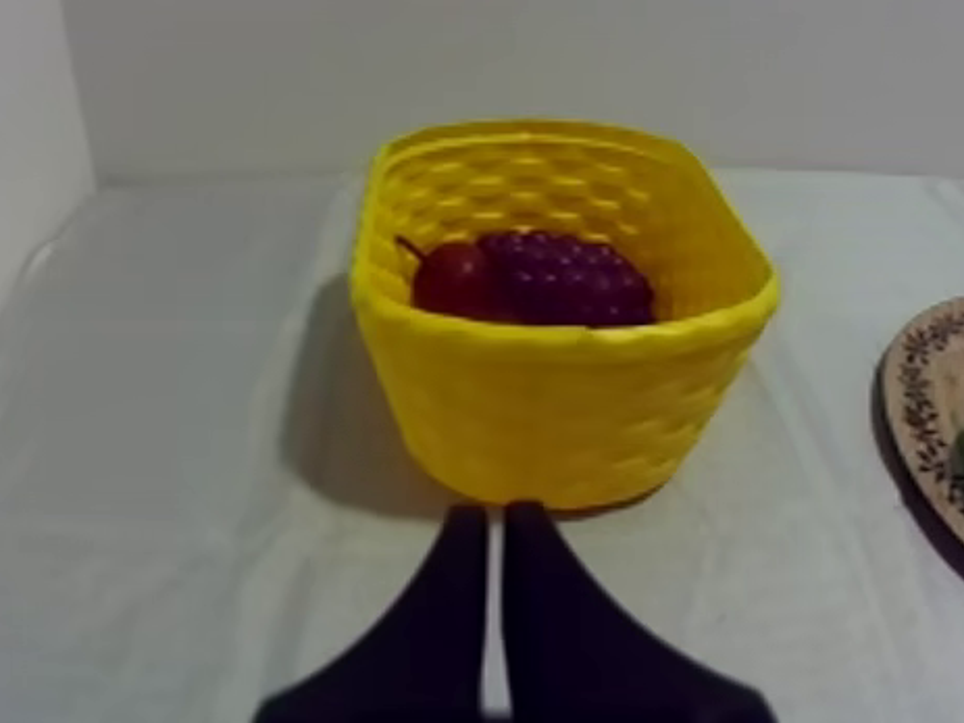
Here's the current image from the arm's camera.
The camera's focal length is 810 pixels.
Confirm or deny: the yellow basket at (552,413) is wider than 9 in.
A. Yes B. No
B
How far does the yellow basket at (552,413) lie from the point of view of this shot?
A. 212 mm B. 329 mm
B
